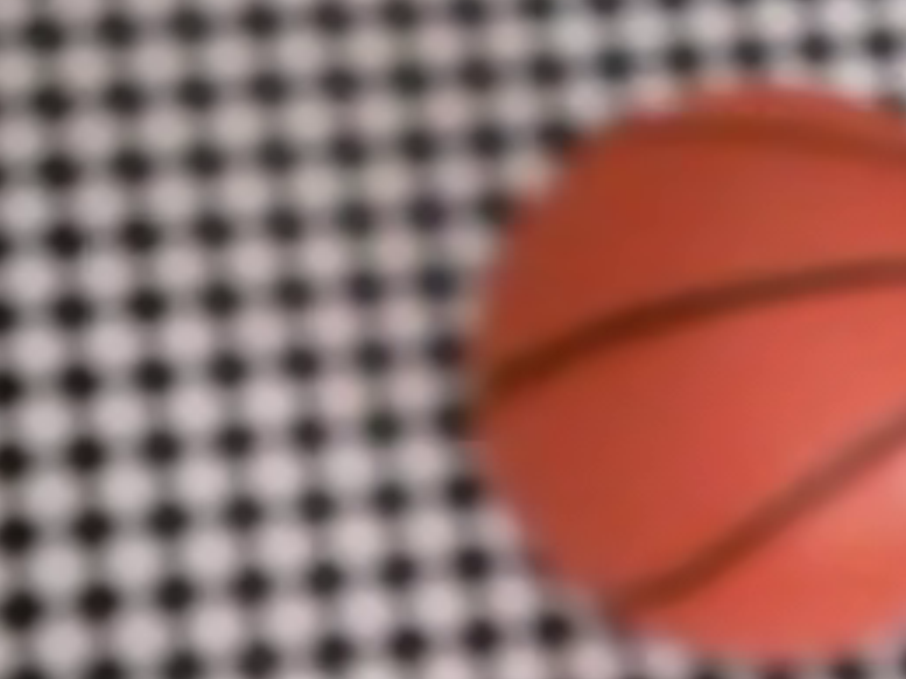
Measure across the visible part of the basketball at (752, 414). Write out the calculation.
True span: about 5.3 cm
Endpoints: (696, 643), (831, 100)
Apparent span = sqrt((831 - 696)^2 + (643 - 100)^2) = 560 px
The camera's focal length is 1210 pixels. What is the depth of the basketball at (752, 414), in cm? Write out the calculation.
Depth = focal length * true span / apparent span = 1210 * 5.3 / 560 = 11.5 cm
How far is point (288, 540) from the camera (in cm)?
15.5
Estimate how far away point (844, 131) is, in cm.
11.3
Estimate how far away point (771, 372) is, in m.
0.10
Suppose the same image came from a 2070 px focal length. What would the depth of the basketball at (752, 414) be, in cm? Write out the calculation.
Depth = focal length * true span / apparent span = 2070 * 5.3 / 560 = 19.6 cm
